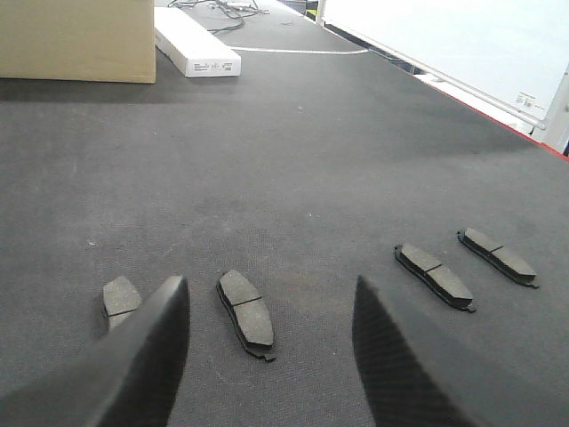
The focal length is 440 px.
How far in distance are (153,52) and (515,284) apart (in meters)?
0.798

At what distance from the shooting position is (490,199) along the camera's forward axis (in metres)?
0.710

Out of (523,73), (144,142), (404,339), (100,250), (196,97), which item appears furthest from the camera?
(523,73)

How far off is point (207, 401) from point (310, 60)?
1.151 m

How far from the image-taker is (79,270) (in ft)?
1.512

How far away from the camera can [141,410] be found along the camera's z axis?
84 millimetres

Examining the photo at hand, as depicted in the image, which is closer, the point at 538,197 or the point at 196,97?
the point at 538,197

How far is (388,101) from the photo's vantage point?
42.78 inches

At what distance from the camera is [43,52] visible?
879 mm

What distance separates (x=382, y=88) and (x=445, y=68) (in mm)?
227

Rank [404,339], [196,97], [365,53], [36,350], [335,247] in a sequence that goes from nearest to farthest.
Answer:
[404,339] → [36,350] → [335,247] → [196,97] → [365,53]

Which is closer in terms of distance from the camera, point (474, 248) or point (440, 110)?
point (474, 248)

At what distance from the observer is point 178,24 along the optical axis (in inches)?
50.24

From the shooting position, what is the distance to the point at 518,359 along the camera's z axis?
43.5cm

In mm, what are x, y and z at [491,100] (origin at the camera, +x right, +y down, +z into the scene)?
(553, -240, 1116)

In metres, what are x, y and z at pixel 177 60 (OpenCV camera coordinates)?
(-0.237, -0.332, 1.091)

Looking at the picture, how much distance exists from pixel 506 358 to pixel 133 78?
853 millimetres

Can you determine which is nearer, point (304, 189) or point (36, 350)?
point (36, 350)

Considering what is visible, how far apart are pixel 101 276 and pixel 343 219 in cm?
31.7

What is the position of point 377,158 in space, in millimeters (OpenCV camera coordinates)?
(189, -65, 791)

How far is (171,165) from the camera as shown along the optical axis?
2.222 feet

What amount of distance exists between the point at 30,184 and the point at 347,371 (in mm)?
465

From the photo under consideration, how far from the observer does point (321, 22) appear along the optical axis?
6.177 ft
